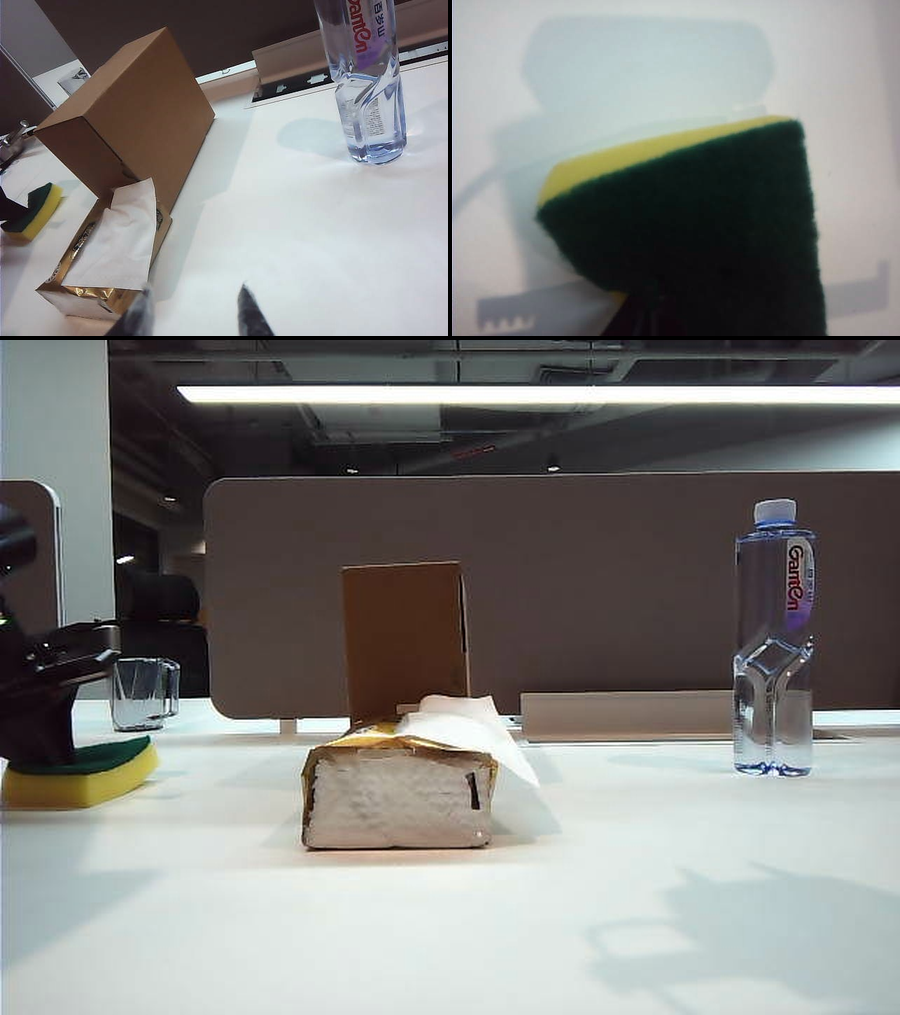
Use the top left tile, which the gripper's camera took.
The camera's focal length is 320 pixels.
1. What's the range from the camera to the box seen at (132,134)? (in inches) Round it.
Around 15 inches.
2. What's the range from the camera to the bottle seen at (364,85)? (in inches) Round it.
Around 12 inches.
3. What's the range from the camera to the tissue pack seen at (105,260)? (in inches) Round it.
Around 13 inches.
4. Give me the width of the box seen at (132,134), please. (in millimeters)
Around 238 millimeters across.
